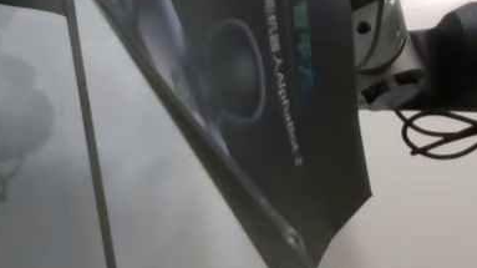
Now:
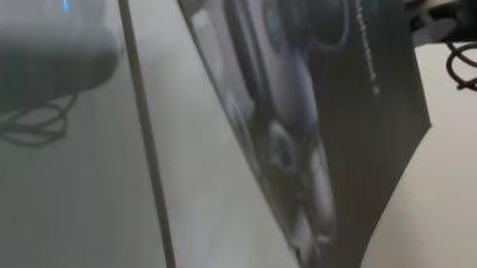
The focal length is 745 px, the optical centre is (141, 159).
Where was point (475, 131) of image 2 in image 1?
[442, 234]
